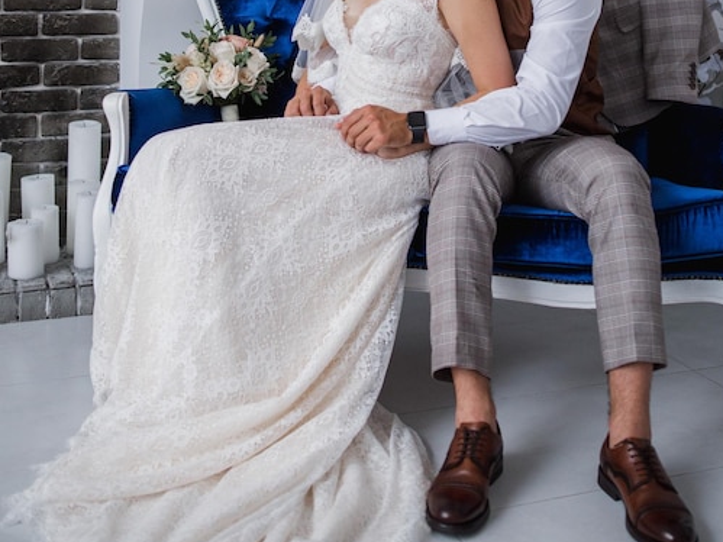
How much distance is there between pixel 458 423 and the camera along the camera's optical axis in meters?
2.16

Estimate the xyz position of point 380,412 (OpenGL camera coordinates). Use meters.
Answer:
(0.04, -0.29, -2.45)

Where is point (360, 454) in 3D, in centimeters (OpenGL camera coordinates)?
(0, -34, -222)

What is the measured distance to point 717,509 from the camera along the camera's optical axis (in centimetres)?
214

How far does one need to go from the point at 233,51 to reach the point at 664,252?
123cm

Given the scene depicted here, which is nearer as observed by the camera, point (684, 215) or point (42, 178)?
point (684, 215)

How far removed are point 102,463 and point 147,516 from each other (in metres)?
0.20

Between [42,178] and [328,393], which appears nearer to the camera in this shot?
[328,393]

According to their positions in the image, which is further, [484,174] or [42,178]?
[42,178]

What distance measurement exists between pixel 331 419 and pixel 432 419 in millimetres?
393

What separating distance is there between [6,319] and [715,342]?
6.22ft

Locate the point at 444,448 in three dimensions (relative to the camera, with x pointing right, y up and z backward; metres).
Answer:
(0.17, -0.36, -2.39)

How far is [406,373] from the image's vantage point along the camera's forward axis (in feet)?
9.37

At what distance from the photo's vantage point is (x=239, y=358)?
2243mm

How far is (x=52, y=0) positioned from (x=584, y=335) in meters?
1.94

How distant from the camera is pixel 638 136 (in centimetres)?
281

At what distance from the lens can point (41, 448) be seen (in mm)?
2410

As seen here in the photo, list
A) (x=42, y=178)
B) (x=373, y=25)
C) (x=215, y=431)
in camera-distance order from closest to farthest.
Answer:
1. (x=215, y=431)
2. (x=373, y=25)
3. (x=42, y=178)

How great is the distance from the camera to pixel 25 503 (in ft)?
6.89

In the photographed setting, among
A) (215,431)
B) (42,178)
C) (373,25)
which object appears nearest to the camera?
(215,431)

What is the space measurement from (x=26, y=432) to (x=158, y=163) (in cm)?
65

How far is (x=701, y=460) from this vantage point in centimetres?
236

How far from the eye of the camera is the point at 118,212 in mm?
2423
